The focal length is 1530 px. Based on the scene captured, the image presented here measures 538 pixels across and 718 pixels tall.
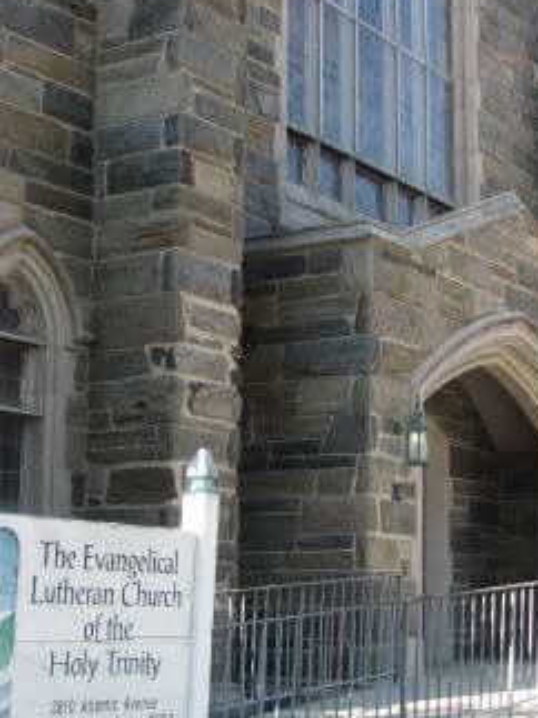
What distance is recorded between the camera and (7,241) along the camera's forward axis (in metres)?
11.3

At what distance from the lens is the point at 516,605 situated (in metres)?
11.1

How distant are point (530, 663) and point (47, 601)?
672 centimetres

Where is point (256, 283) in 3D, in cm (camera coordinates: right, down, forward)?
(-11, -66, 1343)

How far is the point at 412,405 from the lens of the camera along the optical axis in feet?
43.3

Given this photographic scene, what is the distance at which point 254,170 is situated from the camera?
14.3 metres

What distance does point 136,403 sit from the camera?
38.0 ft

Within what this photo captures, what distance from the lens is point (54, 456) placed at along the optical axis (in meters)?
11.6

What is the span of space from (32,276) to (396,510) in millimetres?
3626

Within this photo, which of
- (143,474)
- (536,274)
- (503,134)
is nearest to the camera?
(143,474)

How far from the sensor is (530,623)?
11.3 m

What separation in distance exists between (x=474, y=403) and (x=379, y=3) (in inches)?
185

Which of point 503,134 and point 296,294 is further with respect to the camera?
point 503,134

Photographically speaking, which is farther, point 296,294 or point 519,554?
point 519,554

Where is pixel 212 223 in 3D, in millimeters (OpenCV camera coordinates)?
(-436, -1041, 11815)

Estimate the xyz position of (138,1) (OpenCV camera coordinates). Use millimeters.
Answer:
(-1028, -2826, 12181)

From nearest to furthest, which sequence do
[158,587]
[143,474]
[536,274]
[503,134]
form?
[158,587]
[143,474]
[536,274]
[503,134]

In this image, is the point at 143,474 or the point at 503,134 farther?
the point at 503,134

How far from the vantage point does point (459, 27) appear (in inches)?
745

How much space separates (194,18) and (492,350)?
4817mm

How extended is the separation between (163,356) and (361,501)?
220 centimetres

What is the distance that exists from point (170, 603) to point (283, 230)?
8.61 metres

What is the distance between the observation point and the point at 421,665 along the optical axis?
32.5 feet
